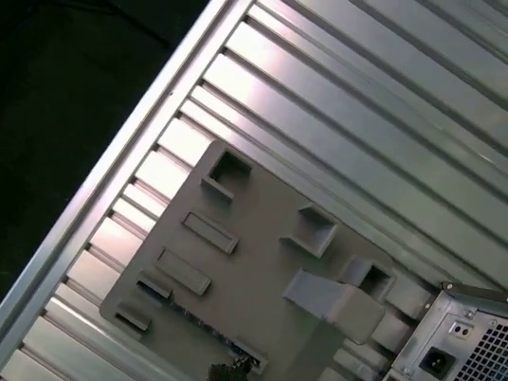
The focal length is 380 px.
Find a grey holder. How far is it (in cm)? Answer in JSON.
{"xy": [340, 303], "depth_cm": 23.0}
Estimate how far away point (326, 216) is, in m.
0.330
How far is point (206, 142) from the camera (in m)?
0.375
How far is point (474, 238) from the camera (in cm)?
37.7
